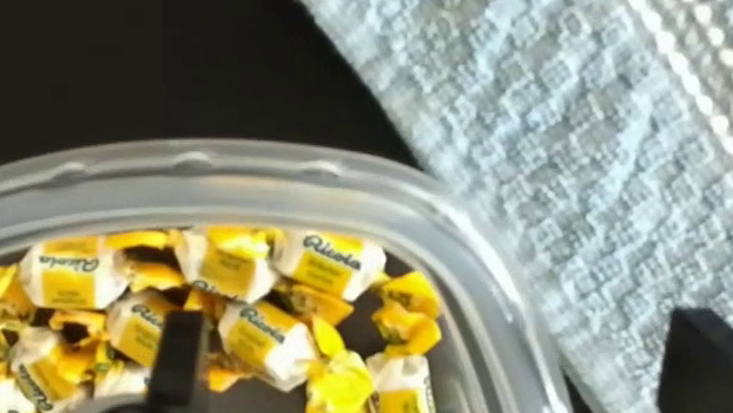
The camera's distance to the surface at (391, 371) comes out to 20.6cm.
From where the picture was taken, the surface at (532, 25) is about 19.0cm away.
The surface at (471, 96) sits 19.4cm from the camera.
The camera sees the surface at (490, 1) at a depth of 18.8cm.
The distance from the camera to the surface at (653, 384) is 20.9cm.
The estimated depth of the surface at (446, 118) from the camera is 19.5cm.
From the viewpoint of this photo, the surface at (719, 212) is 20.0cm away.
